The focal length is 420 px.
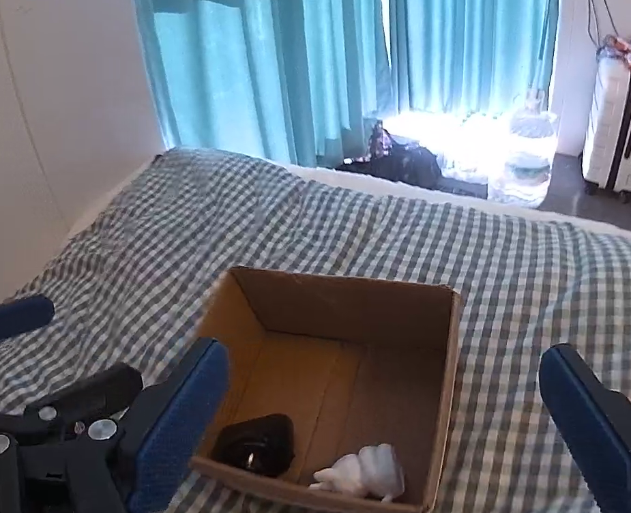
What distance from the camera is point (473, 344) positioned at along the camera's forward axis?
399 millimetres

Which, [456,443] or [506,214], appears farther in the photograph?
[506,214]

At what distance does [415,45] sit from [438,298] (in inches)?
84.82

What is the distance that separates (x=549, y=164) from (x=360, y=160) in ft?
2.911

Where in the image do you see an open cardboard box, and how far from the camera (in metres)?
[448, 384], 0.287 metres

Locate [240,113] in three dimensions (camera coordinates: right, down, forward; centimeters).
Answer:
(-25.2, -45.2, 129.3)

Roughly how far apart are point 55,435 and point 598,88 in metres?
2.048

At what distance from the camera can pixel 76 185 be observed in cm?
78.8

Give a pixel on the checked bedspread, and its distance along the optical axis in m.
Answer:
(625, 329), 0.313 m

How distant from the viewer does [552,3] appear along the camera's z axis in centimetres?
155.8

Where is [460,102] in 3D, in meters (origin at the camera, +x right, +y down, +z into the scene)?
(0.812, -0.878, 2.187)

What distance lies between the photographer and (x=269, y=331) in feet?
1.556

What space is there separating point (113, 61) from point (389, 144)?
1.517 m

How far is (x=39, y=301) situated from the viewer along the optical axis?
0.201 meters

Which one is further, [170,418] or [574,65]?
[574,65]

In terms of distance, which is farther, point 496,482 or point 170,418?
point 496,482

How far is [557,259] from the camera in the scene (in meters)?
0.429

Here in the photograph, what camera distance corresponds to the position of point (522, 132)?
4.781ft

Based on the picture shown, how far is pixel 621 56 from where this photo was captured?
1285mm
